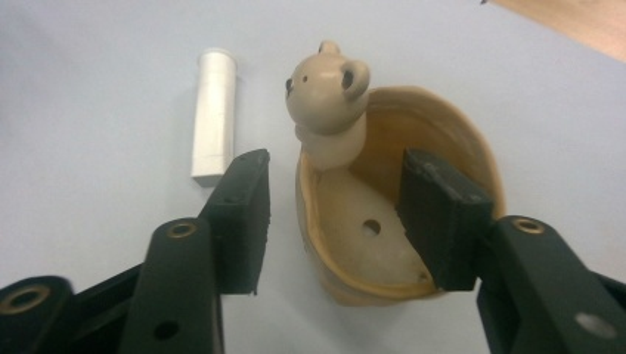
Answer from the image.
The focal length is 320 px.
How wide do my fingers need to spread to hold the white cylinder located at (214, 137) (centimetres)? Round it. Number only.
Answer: 2
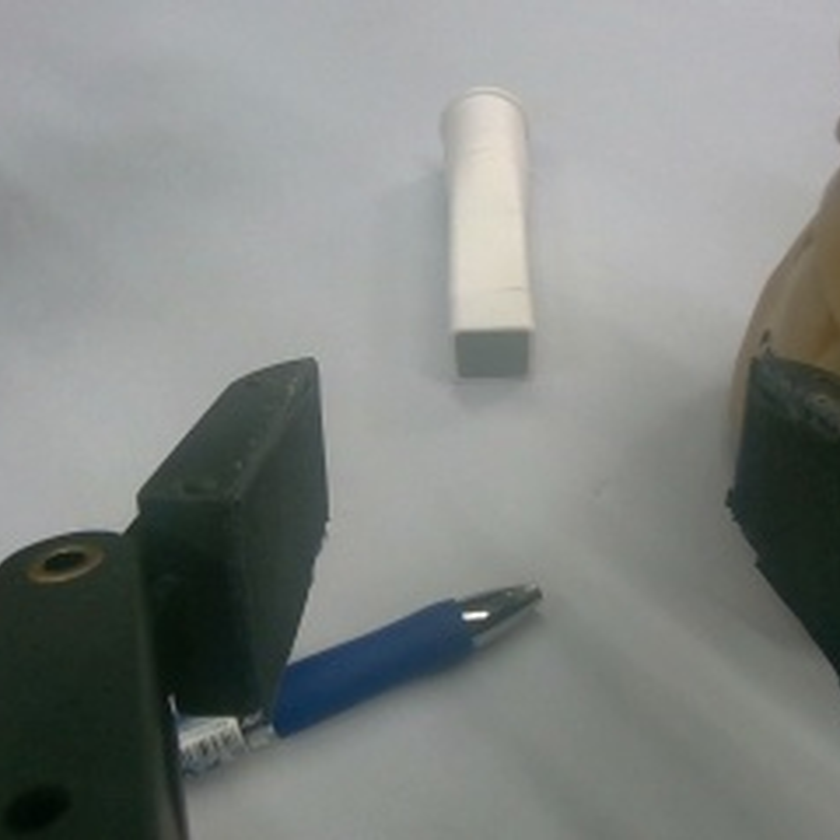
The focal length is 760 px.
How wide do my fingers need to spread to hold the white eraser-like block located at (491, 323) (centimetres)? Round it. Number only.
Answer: 2
